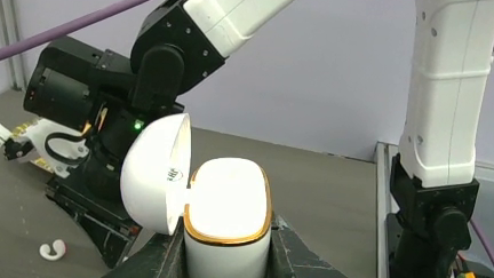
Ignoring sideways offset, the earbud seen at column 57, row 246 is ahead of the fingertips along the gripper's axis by 6.9 inches.
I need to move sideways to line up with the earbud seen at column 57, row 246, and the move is 7.7 inches left.
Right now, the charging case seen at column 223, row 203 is 1.4 inches from the gripper tips.
